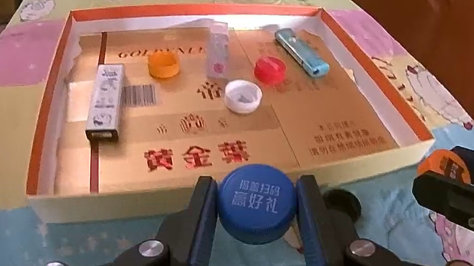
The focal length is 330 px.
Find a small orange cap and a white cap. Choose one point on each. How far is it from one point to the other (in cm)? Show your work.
Small orange cap: at (163, 65), depth ≈ 28.3 cm
White cap: at (243, 96), depth ≈ 28.2 cm
Gap in the image plane ≈ 7.6 cm
Depth gap = 28.3 - 28.2 = 0.1 cm
Distance = √(gap in the image plane² + depth gap²) = √(7.6² + 0.1²) = 7.6 cm
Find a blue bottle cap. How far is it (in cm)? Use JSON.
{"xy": [256, 203], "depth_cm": 11.0}
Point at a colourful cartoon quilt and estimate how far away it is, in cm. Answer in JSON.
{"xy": [91, 239], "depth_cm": 16.8}
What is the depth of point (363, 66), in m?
0.33
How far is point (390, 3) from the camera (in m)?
0.77
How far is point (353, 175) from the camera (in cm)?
23.0
